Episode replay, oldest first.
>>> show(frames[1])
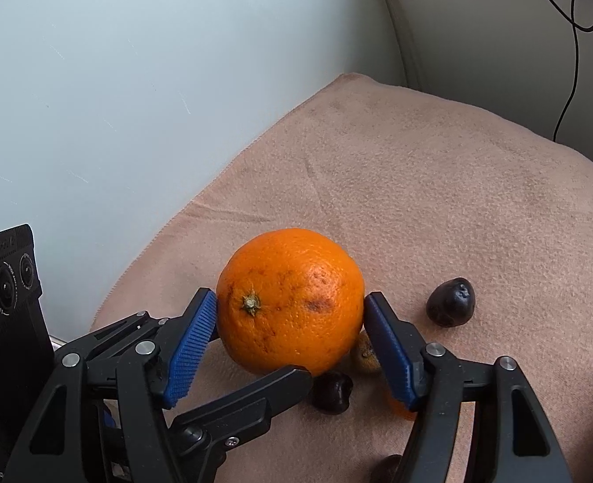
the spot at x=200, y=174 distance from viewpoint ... 0.251 m
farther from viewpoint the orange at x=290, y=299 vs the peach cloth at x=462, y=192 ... the peach cloth
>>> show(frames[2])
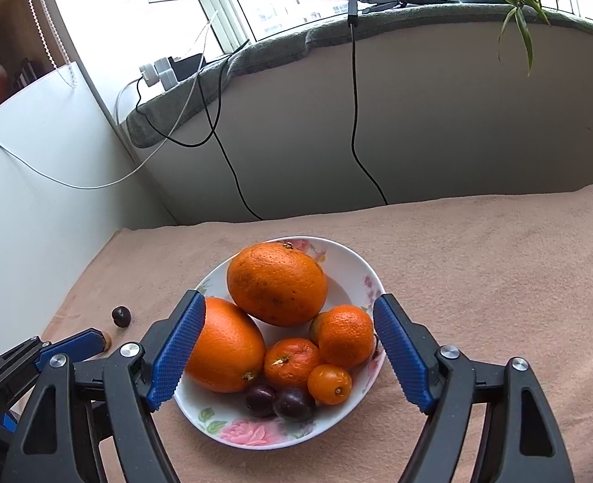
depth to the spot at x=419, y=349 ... 0.076 m
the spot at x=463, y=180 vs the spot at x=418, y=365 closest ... the spot at x=418, y=365
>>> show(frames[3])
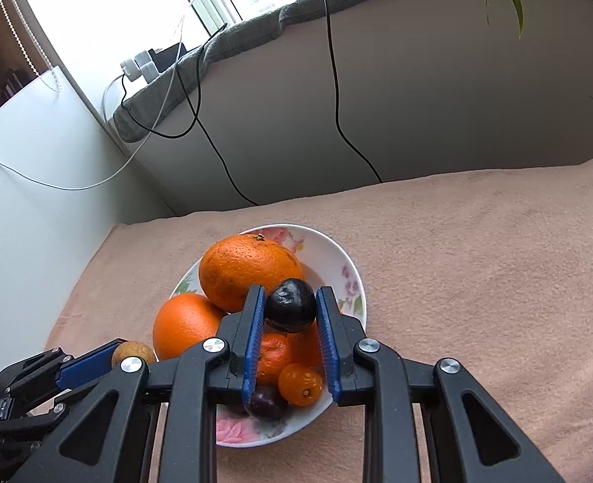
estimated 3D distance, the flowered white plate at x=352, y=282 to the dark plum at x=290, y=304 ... 0.071 m
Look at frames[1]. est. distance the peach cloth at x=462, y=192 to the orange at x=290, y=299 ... 0.140 m
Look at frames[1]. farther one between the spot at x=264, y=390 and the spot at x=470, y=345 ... the spot at x=470, y=345
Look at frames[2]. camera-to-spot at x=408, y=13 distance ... 0.223 m
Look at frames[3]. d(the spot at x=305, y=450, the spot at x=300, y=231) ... 0.164 m
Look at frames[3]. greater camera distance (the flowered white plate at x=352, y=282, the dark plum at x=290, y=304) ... the flowered white plate
